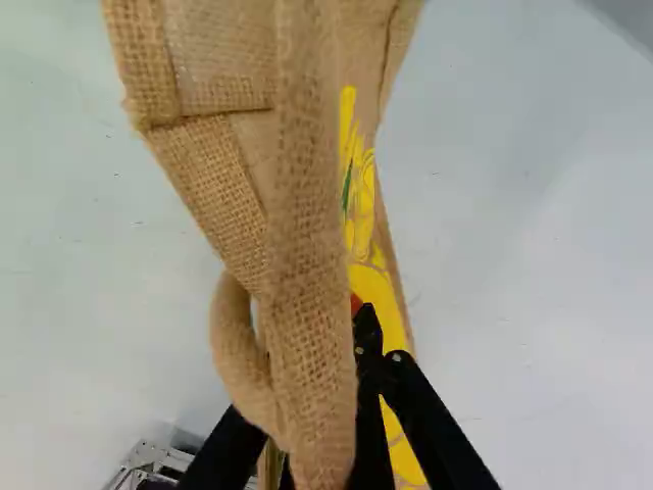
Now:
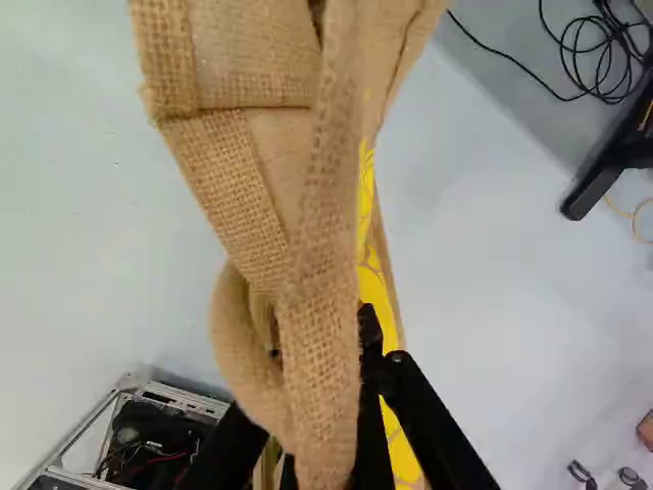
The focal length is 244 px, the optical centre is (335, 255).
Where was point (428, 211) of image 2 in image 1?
[539, 200]
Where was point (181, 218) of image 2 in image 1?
[195, 238]
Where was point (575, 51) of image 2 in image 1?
out of view
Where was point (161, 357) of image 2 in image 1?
[183, 416]
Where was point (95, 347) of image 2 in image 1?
[107, 403]
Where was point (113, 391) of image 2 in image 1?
[123, 470]
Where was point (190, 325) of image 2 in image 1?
[215, 375]
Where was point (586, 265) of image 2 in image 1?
out of view
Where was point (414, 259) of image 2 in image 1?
[521, 272]
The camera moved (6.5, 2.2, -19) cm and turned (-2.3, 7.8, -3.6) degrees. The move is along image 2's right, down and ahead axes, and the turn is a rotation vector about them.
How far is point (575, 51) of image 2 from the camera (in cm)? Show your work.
Match in image 1: out of view, so can't triangulate
Estimated depth ≈ 64.3 cm
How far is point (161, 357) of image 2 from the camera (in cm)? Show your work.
Match in image 1: (183, 416)
Lens distortion: small
Corrected for the turn = (183, 416) rotated by (2.3, -7.8, 3.6) degrees = (126, 407)
Disparity in y = 407 − 357 = 50 px
Pixels from centre = 407 − 255 = 152 px
Depth = (focal length × move down − pixels from centre × move ahead) / disparity = (244 × 2.2 − 152 × (-19)) / 50 = (536.8 − (-2888)) / 50 = 3424.8 / 50 = 68.5 cm
